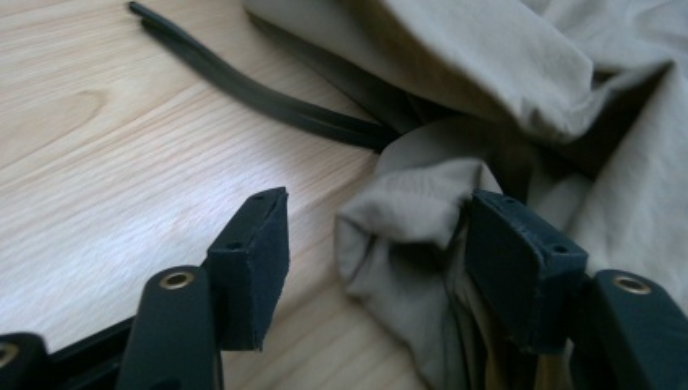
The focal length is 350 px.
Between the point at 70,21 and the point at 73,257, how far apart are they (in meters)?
0.102

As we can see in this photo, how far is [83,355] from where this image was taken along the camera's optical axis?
0.197 feet

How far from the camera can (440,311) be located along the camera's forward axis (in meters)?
0.109

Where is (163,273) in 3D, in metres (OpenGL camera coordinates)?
(-0.035, -0.015, -0.068)

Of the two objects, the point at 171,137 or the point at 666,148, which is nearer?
the point at 666,148

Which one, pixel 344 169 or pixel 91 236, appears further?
pixel 344 169

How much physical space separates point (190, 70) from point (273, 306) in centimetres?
11.6

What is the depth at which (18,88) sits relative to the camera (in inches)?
5.13

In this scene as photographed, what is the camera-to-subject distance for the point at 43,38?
141 millimetres

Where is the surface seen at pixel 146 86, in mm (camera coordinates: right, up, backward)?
(-81, 45, -144)

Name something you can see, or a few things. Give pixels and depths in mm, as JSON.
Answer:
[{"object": "dark strap", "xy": [260, 93], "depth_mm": 154}, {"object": "garment", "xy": [406, 236], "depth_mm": 96}]

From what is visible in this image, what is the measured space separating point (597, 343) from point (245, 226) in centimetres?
7.1

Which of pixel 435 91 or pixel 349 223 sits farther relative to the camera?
pixel 435 91

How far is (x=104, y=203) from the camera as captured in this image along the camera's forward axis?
12.2 cm

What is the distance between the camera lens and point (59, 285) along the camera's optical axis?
0.109 metres

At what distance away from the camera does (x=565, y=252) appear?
0.224 feet

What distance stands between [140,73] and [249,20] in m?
0.058

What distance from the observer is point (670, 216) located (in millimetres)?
85
